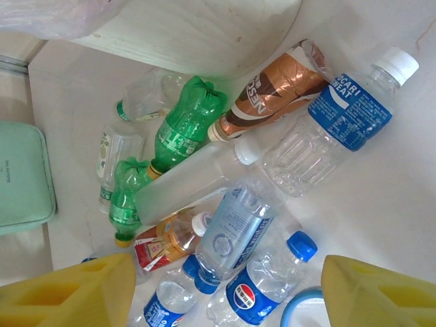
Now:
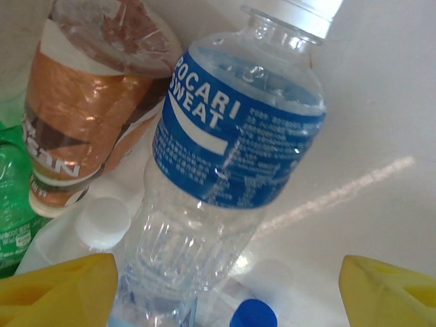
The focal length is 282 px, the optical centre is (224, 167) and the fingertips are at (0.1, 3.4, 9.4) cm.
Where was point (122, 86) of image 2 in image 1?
[312, 77]
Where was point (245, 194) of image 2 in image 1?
[345, 131]
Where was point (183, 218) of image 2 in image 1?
[311, 137]
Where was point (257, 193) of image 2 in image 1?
[350, 134]
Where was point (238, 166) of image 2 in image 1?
[348, 116]
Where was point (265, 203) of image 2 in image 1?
[349, 145]
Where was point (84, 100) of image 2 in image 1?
[295, 76]
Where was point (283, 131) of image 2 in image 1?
[372, 107]
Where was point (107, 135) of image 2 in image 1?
[290, 96]
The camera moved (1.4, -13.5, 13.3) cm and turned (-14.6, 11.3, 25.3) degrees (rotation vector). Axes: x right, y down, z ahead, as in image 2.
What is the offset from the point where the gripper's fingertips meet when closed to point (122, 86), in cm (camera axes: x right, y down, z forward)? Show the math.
Match in image 1: (312, 77)
Lens distortion: small
Corrected for the turn = (312, 77) rotated by (14.6, -11.3, -25.3) degrees = (195, -26)
Disparity in y = -26 - 86 = -112 px
Pixels from centre = -26 - 167 = -193 px
Depth = (focal length · move down - pixels from centre · move ahead) / disparity = (282 · (-13.5) - (-193) · 13.3) / (-112) = (-3807 - (-2566.9)) / (-112) = -1240.1 / (-112) = 11.1 cm
Right of the camera = (x - centre x) · depth / focal length = (122 - 224) · 11.1 / 282 = -4.0 cm
Down from the camera = (y - centre y) · depth / focal length = (86 - 167) · 11.1 / 282 = -3.2 cm
From the fingertips = (right, down, depth) - fingertips = (-4.0, -3.2, 11.1) - (0.1, 3.4, 9.4) = (-4.1, -6.6, 1.7) cm
If I closed now, would that point be between the fingertips? no
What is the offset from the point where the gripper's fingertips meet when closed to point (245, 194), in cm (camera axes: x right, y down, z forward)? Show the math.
Match in image 1: (345, 131)
Lens distortion: small
Corrected for the turn = (345, 131) rotated by (14.6, -11.3, -25.3) degrees = (249, 21)
Disparity in y = 21 - 194 = -173 px
Pixels from centre = 21 - 167 = -146 px
Depth = (focal length · move down - pixels from centre · move ahead) / disparity = (282 · (-13.5) - (-146) · 13.3) / (-173) = (-3807 - (-1941.8)) / (-173) = -1865.2 / (-173) = 10.8 cm
Right of the camera = (x - centre x) · depth / focal length = (245 - 224) · 10.8 / 282 = 0.8 cm
Down from the camera = (y - centre y) · depth / focal length = (194 - 167) · 10.8 / 282 = 1.0 cm
From the fingertips = (right, down, depth) - fingertips = (0.8, 1.0, 10.8) - (0.1, 3.4, 9.4) = (0.7, -2.4, 1.4) cm
If I closed now, would that point be between the fingertips? no
